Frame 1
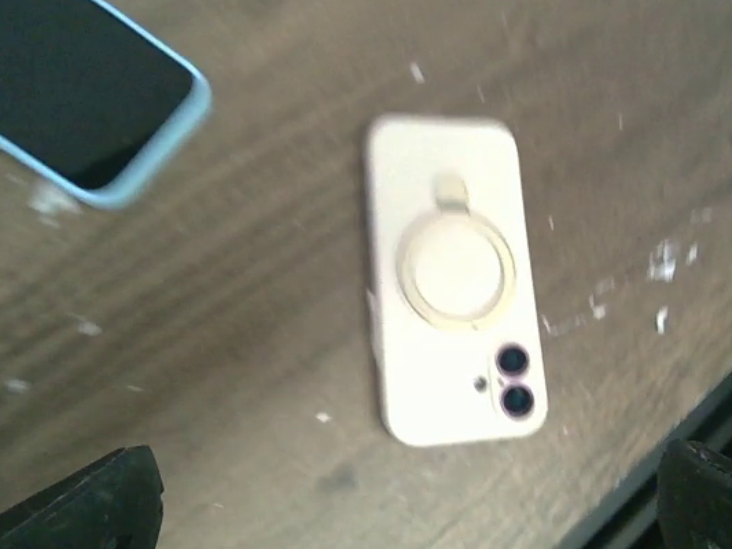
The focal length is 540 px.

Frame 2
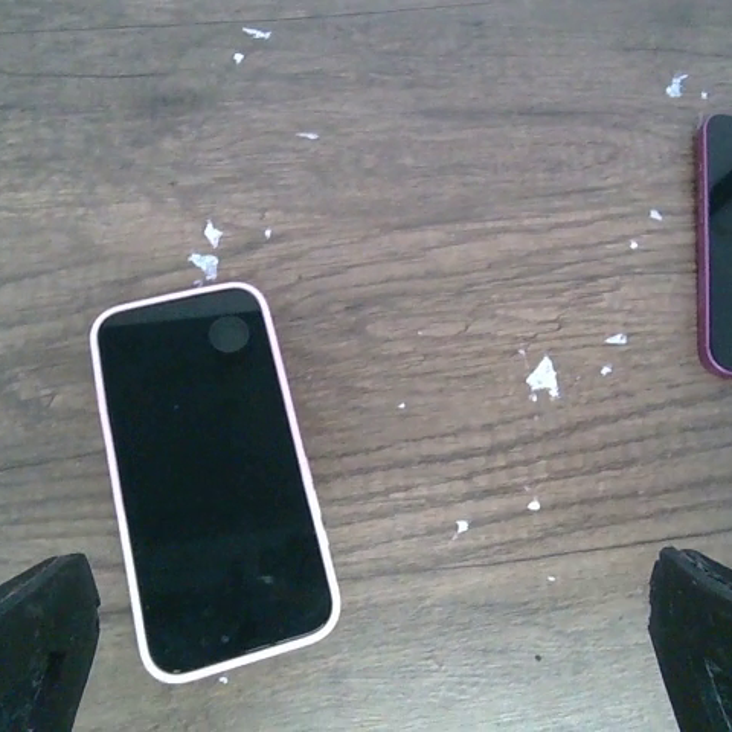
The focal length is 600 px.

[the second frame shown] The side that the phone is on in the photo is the left.
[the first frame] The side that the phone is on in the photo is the left.
